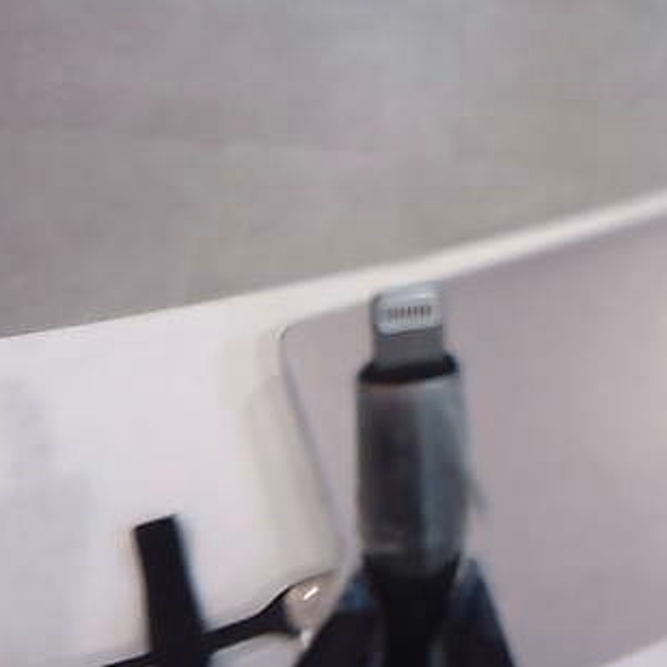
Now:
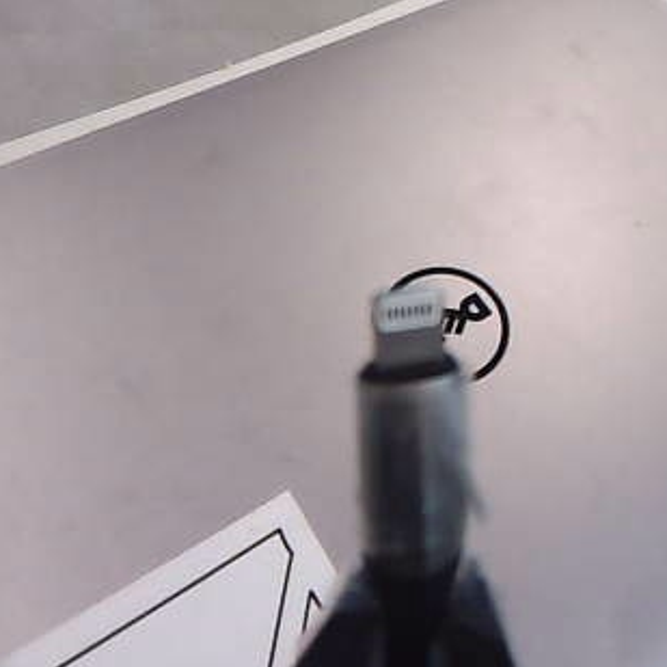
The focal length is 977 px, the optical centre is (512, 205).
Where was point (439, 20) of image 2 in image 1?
out of view
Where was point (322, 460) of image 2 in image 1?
out of view
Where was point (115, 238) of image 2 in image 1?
[580, 346]
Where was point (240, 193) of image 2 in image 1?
out of view
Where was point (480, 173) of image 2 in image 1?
out of view
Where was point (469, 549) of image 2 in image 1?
out of view
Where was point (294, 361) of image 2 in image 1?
out of view
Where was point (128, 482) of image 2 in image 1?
[604, 570]
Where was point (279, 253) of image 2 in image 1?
out of view
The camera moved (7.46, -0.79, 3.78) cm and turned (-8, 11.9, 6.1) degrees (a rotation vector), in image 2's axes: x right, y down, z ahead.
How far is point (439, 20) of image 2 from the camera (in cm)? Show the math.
In image 1: out of view, so can't triangulate
Depth ~ 36.8 cm
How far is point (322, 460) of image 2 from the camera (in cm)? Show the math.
In image 1: out of view, so can't triangulate
Depth ~ 26.8 cm
